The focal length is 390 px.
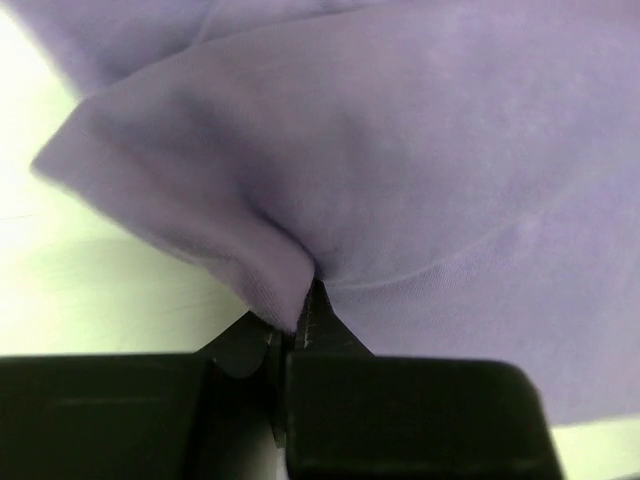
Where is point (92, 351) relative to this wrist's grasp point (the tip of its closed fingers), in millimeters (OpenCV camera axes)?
(-84, 27, 8)

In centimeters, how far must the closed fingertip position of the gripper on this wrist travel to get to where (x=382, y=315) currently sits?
3.5

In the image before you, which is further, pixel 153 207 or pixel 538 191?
pixel 538 191

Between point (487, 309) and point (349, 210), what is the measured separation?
0.076 metres

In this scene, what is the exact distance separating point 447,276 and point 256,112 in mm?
90

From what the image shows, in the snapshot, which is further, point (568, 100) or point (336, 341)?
point (568, 100)

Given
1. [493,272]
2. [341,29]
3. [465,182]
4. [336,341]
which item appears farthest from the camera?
[493,272]

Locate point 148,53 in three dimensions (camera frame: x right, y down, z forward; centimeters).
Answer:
(-4.4, -5.1, 10.5)

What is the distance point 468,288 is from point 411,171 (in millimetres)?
56

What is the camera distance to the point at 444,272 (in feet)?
0.479

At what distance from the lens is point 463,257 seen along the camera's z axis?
0.144 meters

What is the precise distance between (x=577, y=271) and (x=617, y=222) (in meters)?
0.023

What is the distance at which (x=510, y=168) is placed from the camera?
0.130 meters

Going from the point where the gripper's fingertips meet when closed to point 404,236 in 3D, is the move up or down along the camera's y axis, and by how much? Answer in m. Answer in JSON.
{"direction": "up", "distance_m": 0.019}

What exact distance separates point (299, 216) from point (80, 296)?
87mm

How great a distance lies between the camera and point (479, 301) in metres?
0.156

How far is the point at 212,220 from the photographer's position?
11.9cm

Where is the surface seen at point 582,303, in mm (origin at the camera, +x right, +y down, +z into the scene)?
(115, 25, 166)

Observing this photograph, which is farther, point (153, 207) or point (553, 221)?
point (553, 221)

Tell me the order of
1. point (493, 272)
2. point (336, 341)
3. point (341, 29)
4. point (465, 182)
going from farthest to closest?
point (493, 272), point (465, 182), point (341, 29), point (336, 341)

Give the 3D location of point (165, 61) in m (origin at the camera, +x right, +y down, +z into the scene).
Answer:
(-0.039, -0.048, 0.103)

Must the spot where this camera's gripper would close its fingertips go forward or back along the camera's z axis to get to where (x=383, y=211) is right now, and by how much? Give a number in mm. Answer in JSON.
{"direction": "back", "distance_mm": 19}

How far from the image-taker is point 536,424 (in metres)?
0.030

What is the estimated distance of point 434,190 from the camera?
0.130 m

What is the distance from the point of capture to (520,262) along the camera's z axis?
0.149m

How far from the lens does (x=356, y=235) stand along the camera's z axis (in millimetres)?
132
